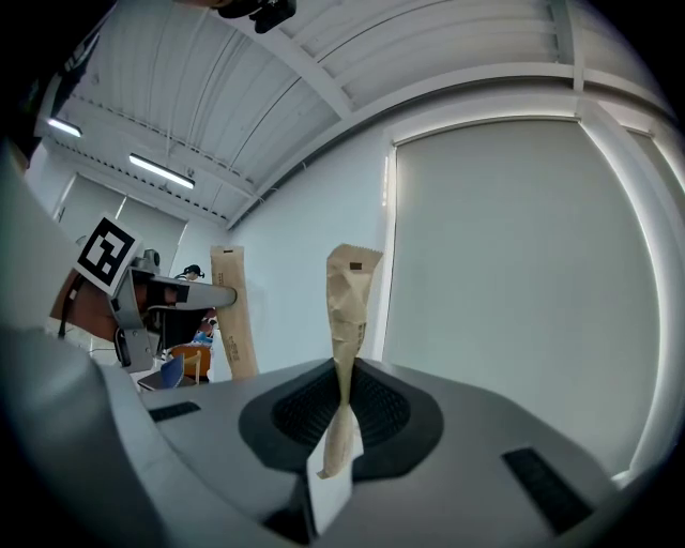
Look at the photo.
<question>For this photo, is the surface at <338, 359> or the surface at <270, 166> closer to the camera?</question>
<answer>the surface at <338, 359></answer>
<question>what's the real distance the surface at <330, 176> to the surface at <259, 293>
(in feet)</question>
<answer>4.0 ft</answer>
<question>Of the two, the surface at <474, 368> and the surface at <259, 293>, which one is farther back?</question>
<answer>the surface at <259, 293></answer>
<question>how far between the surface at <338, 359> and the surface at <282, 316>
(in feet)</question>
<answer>3.6 ft</answer>
